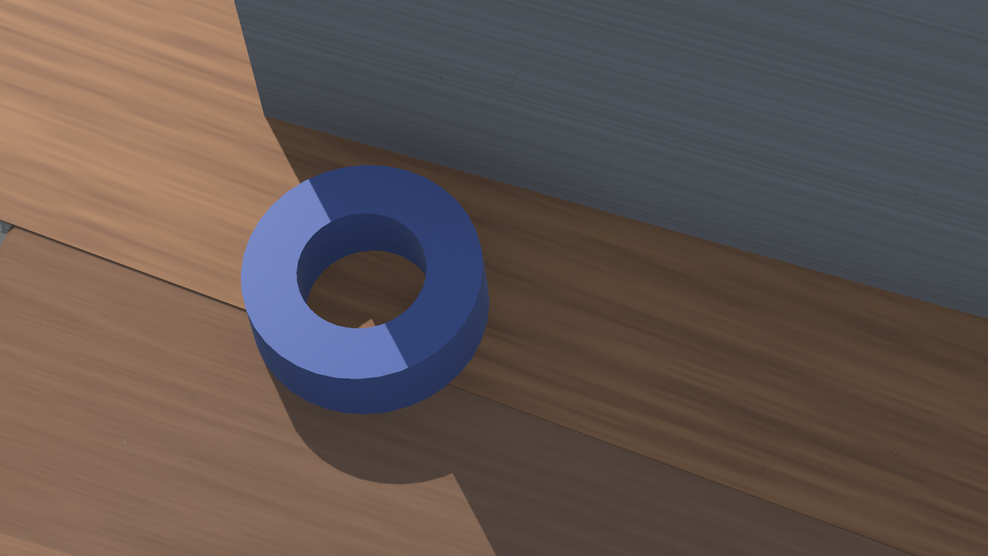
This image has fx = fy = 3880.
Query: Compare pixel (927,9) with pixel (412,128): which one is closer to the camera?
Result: Pixel (927,9) is closest.
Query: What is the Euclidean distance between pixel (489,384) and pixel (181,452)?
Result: It comes to 7.7 cm.
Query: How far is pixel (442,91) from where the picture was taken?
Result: 94.7 cm from the camera.
